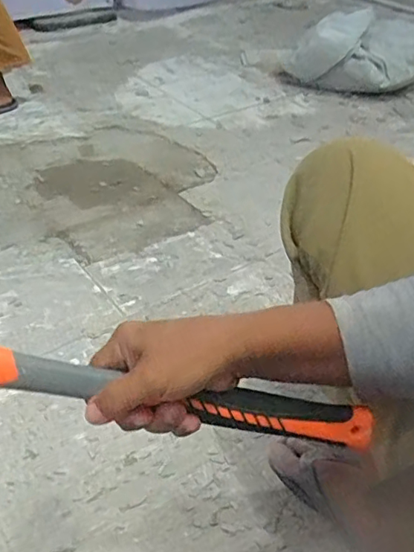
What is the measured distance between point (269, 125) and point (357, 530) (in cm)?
122.0

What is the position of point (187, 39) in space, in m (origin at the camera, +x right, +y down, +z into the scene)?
(-0.080, -0.973, 2.270)

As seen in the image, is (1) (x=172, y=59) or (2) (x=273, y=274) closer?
(2) (x=273, y=274)

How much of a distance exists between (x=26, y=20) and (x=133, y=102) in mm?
819

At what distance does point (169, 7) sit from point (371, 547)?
8.341ft

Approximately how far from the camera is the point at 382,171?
53.2 centimetres

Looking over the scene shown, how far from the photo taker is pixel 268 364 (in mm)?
407

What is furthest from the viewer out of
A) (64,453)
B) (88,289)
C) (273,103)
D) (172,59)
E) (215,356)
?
(172,59)

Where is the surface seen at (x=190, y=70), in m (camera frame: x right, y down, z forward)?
(-0.060, -0.749, 2.002)

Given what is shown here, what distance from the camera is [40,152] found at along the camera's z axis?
140.3 cm

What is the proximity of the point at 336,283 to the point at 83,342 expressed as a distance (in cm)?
49.1

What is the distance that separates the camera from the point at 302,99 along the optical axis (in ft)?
5.637

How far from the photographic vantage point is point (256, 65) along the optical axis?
199.7 cm

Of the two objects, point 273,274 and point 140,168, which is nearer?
point 273,274

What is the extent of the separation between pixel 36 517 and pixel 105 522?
0.084m

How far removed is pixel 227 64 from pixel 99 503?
1767 millimetres

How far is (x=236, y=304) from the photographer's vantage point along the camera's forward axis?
0.959 metres

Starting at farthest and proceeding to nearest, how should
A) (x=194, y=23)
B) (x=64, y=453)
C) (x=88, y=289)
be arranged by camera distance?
(x=194, y=23)
(x=88, y=289)
(x=64, y=453)

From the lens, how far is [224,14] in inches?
102.63

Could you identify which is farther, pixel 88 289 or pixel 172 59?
pixel 172 59

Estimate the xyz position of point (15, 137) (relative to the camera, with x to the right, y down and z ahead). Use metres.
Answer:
(-0.508, -0.367, 1.449)

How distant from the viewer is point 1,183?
1.286 meters

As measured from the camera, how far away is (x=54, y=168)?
1347mm
